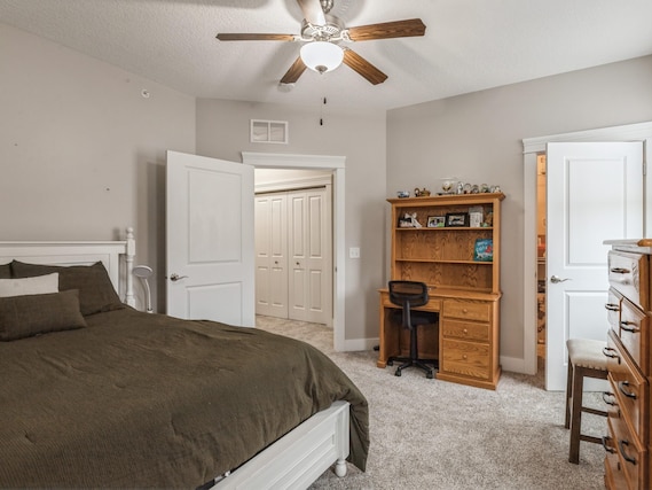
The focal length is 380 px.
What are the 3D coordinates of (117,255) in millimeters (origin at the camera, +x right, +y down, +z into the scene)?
(-1699, 84, 3109)

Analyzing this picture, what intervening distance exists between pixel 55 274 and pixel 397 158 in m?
3.25

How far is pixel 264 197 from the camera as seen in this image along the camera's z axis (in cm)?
617

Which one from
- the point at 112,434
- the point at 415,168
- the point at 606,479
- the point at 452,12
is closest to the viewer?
the point at 112,434

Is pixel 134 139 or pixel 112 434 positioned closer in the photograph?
pixel 112 434

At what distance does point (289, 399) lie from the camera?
63.3 inches

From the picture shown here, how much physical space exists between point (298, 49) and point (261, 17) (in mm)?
488

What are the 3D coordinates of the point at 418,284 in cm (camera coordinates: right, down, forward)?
(82, 34, 333)

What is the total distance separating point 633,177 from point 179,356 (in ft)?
11.2

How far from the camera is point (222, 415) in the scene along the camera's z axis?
51.8 inches

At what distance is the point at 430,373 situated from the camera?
333 centimetres

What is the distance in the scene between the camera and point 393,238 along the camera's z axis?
3.84m

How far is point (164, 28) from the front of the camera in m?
2.62

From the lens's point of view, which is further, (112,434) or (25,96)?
(25,96)

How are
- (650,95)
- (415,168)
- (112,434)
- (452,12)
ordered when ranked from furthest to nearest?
(415,168)
(650,95)
(452,12)
(112,434)

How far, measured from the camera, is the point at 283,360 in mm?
1653

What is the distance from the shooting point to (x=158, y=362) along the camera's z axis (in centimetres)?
148

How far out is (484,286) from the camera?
3655 millimetres

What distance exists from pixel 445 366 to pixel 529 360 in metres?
0.82

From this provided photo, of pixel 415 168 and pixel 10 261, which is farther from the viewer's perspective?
pixel 415 168

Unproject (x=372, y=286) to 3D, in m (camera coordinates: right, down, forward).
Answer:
(0.53, 0.46, 4.24)

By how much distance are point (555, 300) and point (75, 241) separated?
3770 millimetres

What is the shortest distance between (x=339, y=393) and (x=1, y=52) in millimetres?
3107
